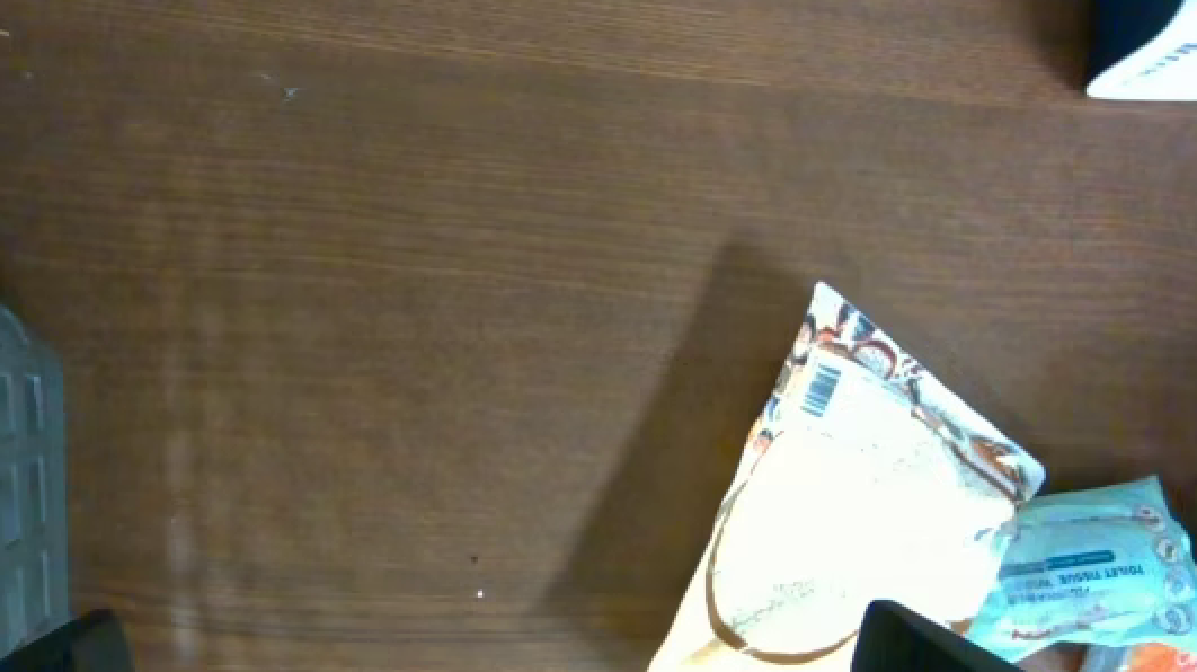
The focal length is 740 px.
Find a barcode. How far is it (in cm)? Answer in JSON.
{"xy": [828, 375], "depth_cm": 32.1}
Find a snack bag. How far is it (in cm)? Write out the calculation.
Position in the image: (1098, 587)
Opposite edges: (1089, 489), (1092, 642)
Size in pixels = sqrt((1092 - 1089)^2 + (642 - 489)^2) = 153 px
Actual size: about 7.0 cm
Depth = focal length * actual size / size in pixels = 740 * 7.0 / 153 = 33.9 cm
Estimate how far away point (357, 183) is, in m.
0.332
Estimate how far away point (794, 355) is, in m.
0.324
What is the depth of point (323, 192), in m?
0.331
